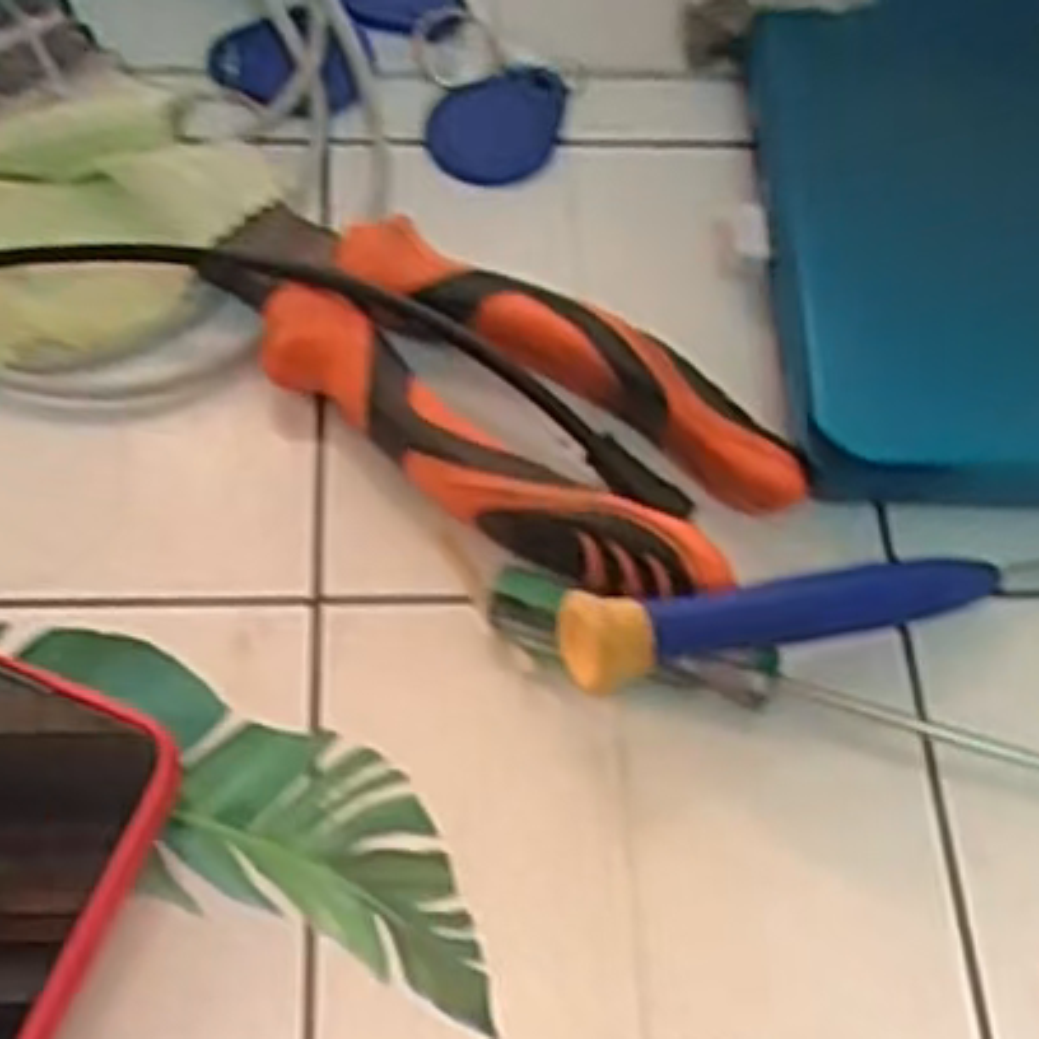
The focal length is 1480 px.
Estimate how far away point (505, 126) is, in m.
0.34
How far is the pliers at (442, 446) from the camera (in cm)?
29.4
